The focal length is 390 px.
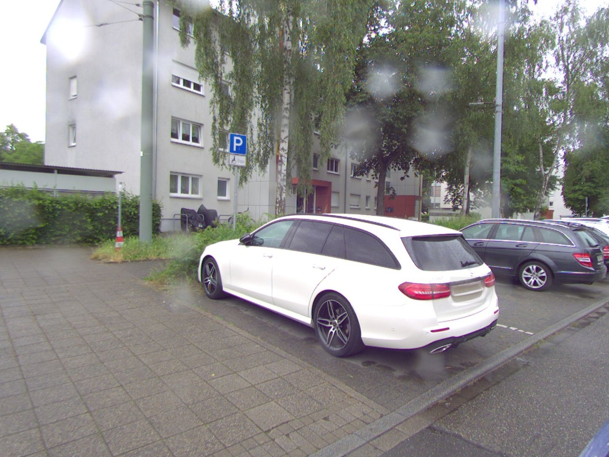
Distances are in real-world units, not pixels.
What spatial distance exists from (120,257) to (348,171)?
86.3ft

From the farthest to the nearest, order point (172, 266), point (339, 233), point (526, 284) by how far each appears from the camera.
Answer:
point (526, 284), point (172, 266), point (339, 233)

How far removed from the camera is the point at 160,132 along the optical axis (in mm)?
18769

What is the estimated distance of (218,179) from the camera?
21849mm

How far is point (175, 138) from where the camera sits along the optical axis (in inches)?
774

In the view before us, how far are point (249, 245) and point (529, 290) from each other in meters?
6.14

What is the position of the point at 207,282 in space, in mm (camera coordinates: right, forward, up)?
(-1642, 6659, -880)

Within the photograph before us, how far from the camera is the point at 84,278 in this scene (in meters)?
7.29

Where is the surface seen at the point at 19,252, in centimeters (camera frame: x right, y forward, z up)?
(-731, 1016, -59)

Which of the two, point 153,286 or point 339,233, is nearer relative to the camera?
point 339,233

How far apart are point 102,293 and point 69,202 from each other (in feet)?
23.6

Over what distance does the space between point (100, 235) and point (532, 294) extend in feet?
39.6

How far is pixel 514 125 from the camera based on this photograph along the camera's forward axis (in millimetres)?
18623

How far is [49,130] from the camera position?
78.9 ft

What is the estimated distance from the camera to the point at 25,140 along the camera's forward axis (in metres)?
55.7

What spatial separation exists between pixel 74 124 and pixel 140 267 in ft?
59.4

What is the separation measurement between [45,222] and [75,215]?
814mm

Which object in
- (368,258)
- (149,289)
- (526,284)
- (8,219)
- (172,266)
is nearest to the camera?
(368,258)

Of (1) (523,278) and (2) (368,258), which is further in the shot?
(1) (523,278)

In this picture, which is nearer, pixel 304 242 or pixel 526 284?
pixel 304 242

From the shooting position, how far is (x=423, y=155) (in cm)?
2715

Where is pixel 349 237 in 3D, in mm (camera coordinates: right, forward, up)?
(504, 4370, -98)

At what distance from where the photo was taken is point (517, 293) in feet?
25.4
